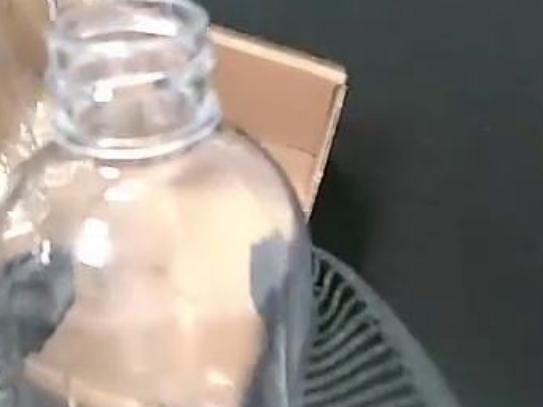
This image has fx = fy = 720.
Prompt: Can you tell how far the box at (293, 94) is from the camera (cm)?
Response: 29.1 cm.

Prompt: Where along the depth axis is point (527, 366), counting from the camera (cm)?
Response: 27.6 cm.

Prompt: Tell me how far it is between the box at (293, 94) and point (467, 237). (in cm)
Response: 8.8 cm.

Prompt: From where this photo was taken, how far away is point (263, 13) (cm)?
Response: 33.8 cm.

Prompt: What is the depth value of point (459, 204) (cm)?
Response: 30.1 cm.

